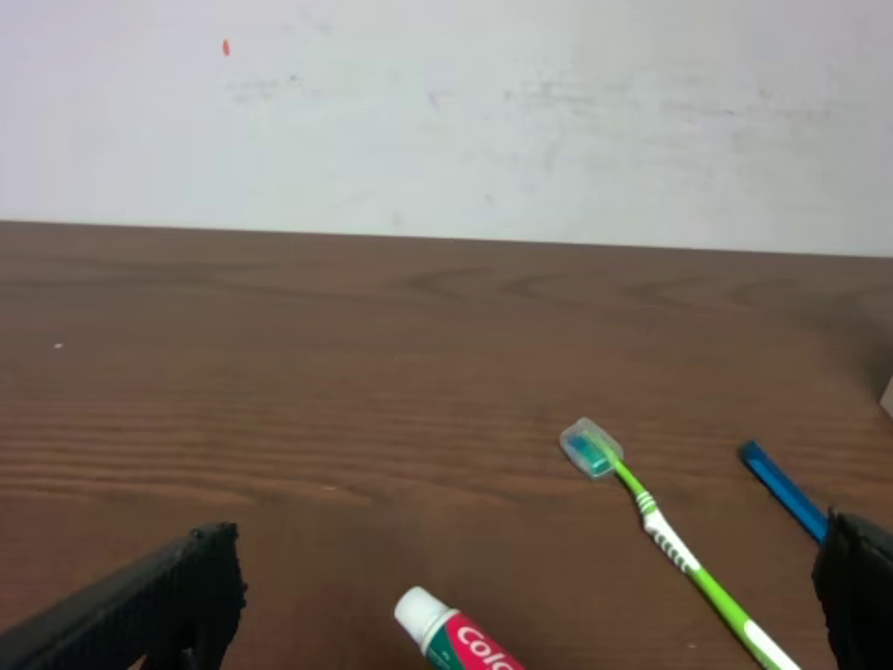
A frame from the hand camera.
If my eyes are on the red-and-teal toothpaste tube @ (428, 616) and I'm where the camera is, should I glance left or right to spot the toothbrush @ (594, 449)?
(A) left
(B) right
B
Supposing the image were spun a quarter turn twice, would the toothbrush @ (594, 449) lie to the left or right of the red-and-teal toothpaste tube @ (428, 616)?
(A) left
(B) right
A
